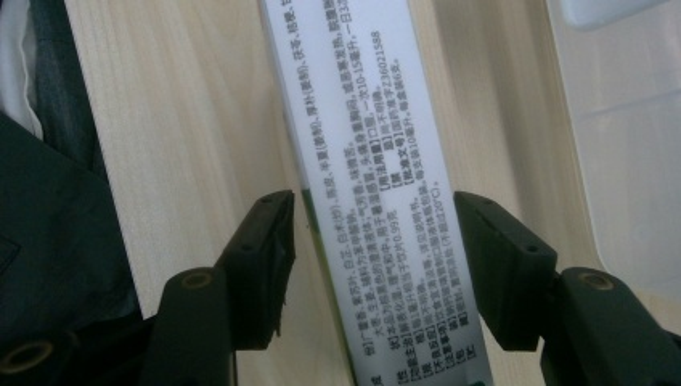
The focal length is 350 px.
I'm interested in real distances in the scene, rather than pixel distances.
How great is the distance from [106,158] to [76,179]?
9.0 cm

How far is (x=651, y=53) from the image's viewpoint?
0.174 m

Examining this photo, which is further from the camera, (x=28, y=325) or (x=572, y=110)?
(x=28, y=325)

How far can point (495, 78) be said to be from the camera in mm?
166

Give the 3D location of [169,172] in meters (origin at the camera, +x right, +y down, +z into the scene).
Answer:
(-0.074, -0.009, 0.151)

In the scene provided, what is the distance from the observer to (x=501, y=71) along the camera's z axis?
0.167 m

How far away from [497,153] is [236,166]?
0.122m

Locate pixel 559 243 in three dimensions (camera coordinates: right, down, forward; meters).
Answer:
(0.110, 0.025, 0.174)

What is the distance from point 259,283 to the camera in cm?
7.1

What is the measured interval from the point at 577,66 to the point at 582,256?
9.4 centimetres

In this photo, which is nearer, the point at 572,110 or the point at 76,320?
the point at 572,110

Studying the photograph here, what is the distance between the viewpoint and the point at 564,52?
168 millimetres

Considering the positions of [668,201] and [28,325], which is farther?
[28,325]

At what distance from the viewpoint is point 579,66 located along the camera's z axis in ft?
0.556

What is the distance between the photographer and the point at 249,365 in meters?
0.158

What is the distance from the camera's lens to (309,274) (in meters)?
0.160

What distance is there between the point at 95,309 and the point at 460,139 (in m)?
0.245

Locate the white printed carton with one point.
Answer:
(378, 200)
